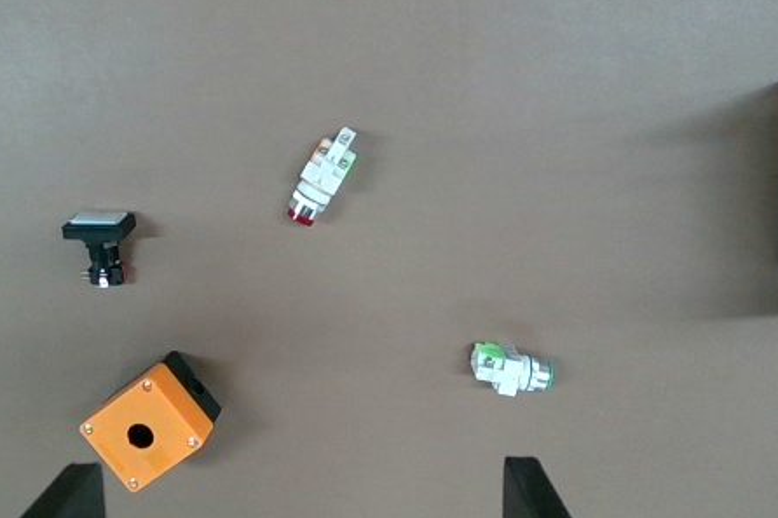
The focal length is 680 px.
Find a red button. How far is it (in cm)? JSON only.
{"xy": [325, 175], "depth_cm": 52.2}
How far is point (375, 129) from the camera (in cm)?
54.8
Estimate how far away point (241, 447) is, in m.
0.60
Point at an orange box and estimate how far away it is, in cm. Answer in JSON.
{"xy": [149, 419], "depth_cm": 53.4}
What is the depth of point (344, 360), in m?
0.58
